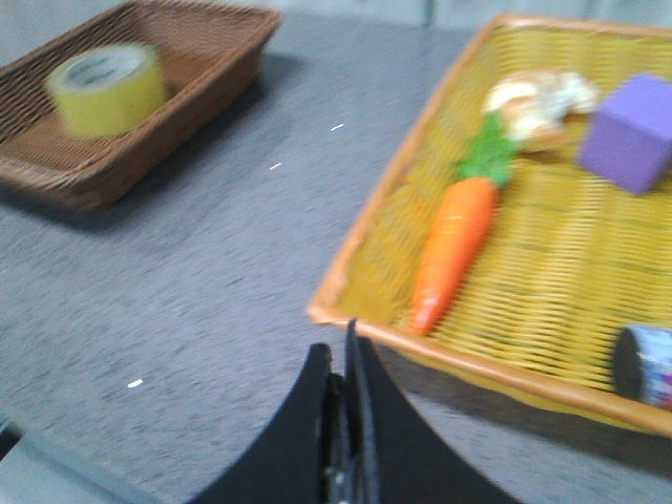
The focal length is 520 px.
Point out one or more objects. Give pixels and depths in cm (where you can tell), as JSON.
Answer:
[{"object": "yellow basket", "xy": [362, 314]}, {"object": "carrot", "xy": [454, 246], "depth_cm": 35.7}]

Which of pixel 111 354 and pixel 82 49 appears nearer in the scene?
pixel 111 354

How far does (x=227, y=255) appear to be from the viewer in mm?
422

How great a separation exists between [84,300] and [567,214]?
0.382 meters

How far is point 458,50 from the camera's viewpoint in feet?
2.117

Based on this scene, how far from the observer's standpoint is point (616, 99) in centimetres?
40.1

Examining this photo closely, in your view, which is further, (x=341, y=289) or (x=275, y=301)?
(x=275, y=301)

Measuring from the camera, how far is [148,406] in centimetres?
33.0

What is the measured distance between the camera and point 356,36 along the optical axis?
700mm

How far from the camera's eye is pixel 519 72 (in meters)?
0.463

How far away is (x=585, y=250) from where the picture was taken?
0.383m

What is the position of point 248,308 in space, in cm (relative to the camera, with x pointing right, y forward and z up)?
(-6.2, 38.1, -5.0)

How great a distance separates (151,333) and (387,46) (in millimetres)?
480

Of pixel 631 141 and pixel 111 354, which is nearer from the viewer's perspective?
pixel 111 354

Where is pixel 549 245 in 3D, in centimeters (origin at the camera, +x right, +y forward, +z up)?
(16.3, 39.0, -0.4)

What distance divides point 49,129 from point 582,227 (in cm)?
53.9

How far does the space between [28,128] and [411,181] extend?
43.9 cm

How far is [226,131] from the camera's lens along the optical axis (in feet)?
1.831
